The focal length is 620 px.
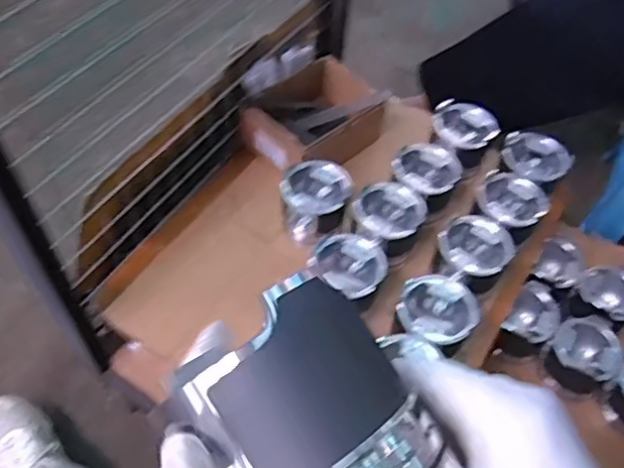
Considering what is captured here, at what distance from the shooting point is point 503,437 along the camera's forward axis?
259mm

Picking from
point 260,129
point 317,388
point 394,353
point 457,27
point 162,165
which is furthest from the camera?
point 457,27

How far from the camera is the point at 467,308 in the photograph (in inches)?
31.89

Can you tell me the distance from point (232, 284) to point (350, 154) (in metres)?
0.299

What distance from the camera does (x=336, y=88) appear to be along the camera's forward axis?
1.064 m

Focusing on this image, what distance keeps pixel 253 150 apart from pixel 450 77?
0.510 m

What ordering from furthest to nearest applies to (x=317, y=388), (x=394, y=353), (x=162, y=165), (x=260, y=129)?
1. (x=260, y=129)
2. (x=162, y=165)
3. (x=394, y=353)
4. (x=317, y=388)

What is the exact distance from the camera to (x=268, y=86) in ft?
3.282

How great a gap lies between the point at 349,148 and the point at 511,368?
0.438 m

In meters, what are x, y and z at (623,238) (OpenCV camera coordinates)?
(0.677, 0.010, 1.344)

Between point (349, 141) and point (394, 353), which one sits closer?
point (394, 353)

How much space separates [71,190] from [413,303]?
1.512 feet

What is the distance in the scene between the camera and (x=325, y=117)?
103.0cm

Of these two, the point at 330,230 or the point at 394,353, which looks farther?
the point at 330,230

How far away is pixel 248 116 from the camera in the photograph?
998 millimetres

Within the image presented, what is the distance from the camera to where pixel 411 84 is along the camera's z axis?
1.587 metres

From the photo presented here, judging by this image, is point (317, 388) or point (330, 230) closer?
point (317, 388)

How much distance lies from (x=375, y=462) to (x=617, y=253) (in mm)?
1022

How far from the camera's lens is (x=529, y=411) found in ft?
0.874

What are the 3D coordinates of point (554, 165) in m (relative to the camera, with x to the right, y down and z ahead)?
(0.391, -0.109, 0.995)

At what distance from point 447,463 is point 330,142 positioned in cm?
80.9

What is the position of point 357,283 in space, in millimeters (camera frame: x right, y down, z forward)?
(63, 70, 867)

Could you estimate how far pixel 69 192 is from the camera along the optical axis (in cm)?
76.1
